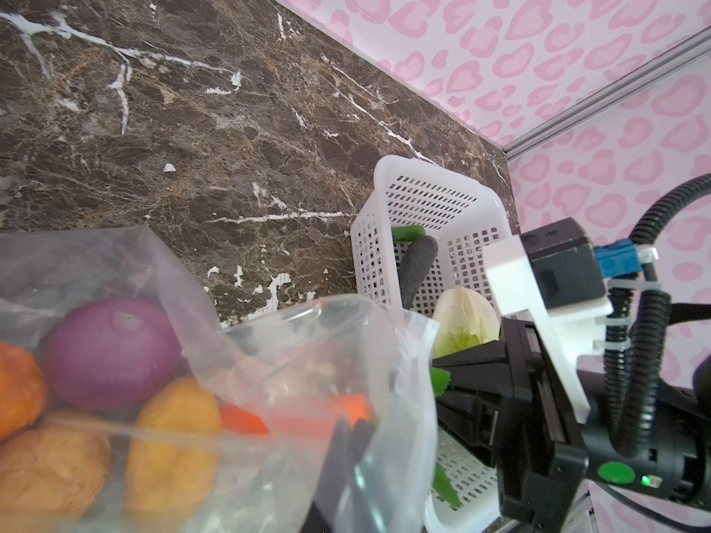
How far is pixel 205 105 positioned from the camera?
1.059 ft

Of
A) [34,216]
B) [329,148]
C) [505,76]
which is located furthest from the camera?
[505,76]

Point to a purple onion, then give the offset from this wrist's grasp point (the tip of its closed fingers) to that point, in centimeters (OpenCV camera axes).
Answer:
[112,351], offset (-14.9, -0.1, 9.0)

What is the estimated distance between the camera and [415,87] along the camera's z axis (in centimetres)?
60.1

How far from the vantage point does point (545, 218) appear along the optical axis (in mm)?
766

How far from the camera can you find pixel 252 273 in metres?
0.312

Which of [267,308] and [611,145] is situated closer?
[267,308]

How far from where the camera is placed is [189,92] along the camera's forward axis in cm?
31.6

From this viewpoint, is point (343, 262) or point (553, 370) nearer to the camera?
point (553, 370)

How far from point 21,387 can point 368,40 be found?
1.975 feet

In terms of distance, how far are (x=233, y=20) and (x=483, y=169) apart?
1.843ft

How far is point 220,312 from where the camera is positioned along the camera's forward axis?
28.4 centimetres

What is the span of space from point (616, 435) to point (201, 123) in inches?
15.95

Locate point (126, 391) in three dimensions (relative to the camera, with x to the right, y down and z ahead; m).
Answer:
(-0.144, 0.073, 0.185)

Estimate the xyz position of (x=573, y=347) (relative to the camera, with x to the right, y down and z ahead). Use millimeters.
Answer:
(107, 37, 149)

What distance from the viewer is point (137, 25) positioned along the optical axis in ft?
0.980

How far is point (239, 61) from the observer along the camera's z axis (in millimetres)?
363

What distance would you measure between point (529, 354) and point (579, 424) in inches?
1.61
